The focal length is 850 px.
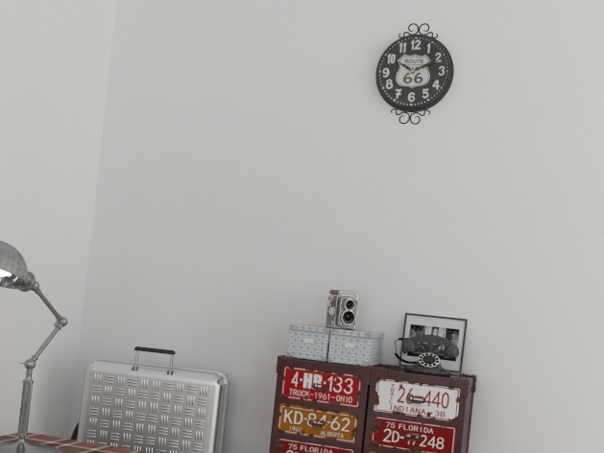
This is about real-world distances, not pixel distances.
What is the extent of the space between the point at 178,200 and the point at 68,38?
825mm

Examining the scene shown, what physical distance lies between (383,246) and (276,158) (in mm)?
620

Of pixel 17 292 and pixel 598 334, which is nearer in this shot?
pixel 598 334

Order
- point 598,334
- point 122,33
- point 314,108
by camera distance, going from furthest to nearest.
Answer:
point 122,33 → point 314,108 → point 598,334

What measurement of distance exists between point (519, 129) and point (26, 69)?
1990mm

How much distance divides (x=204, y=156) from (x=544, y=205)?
1499mm

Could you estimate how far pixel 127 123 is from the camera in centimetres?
399

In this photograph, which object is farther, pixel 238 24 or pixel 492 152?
pixel 238 24

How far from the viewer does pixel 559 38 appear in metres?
3.43

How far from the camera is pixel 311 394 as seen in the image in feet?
10.8

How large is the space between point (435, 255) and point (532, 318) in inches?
18.2

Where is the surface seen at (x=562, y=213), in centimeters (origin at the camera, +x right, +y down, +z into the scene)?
(103, -5, 335)

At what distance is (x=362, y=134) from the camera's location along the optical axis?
11.9 feet

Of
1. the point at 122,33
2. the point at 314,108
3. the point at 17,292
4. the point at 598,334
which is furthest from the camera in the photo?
the point at 122,33

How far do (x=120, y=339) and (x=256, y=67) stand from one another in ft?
4.49

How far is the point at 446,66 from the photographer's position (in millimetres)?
3532

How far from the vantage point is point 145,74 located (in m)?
3.99

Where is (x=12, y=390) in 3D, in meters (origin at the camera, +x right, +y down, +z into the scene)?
(-1.19, 0.67, 3.49)

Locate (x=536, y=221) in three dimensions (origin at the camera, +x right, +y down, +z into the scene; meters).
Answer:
(0.93, -0.02, 3.38)

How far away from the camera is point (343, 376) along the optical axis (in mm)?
3256

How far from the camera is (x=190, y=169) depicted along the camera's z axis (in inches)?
152

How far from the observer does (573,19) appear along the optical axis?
343 centimetres
